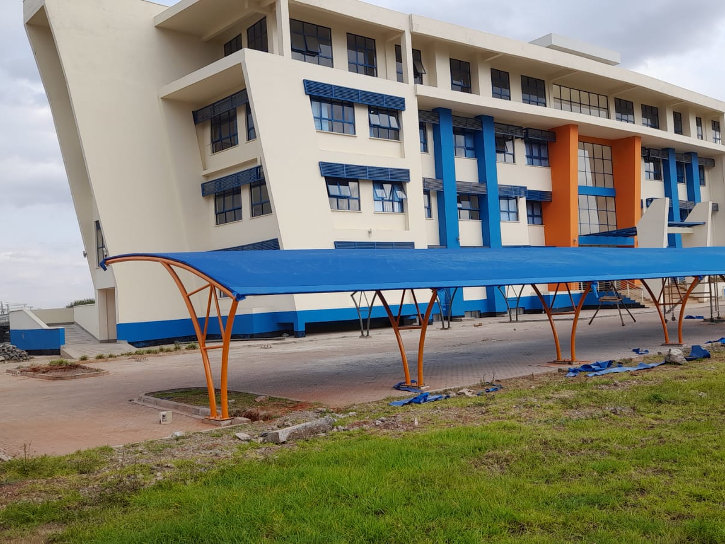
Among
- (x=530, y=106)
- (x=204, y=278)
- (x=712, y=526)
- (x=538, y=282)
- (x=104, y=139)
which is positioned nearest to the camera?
(x=712, y=526)

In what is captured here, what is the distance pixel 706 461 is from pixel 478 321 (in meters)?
29.5

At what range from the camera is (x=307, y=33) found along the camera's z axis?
33418mm

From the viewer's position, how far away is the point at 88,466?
28.5ft

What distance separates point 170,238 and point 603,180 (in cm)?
2918

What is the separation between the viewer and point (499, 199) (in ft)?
134

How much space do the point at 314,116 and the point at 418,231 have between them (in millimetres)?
7689

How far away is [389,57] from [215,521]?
109 ft

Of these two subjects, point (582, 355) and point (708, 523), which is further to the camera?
point (582, 355)

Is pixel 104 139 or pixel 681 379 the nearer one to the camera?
pixel 681 379

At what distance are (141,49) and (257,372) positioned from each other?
21069 millimetres

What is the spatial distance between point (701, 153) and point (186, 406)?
169 feet

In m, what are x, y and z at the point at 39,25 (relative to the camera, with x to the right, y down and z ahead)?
(-15.92, -12.18, 34.83)

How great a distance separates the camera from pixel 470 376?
1590 cm

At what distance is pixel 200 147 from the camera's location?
3545 centimetres

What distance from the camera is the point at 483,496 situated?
631 cm

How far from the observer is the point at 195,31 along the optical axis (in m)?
35.0

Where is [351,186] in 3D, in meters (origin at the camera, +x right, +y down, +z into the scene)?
(-0.53, -4.09, 33.25)

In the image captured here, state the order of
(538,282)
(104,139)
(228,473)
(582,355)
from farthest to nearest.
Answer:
(104,139), (582,355), (538,282), (228,473)

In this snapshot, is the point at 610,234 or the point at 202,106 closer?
the point at 202,106

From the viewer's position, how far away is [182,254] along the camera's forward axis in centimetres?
1351

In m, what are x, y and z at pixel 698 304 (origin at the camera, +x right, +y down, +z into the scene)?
(23.53, 2.27, 47.93)

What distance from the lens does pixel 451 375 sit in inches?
642
